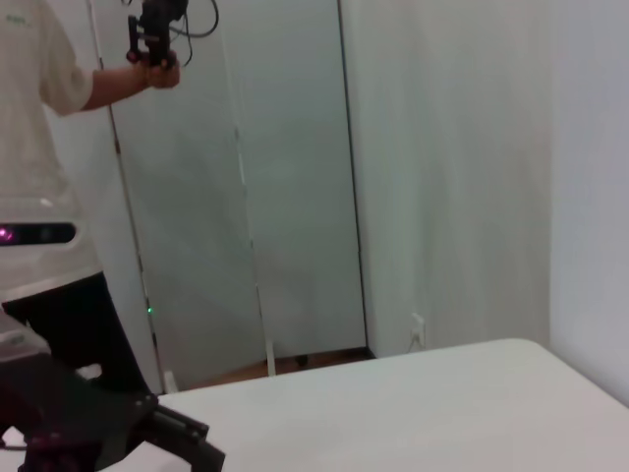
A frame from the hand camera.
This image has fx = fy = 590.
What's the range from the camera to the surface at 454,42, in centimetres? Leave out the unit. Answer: 100.8
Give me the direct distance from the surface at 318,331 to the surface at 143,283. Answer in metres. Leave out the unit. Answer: 0.559
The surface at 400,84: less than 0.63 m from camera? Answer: no
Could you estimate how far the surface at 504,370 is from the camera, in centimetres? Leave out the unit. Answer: 66.6
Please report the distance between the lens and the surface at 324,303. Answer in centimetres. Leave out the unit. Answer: 185.9
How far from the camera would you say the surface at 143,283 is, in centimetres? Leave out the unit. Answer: 181.7
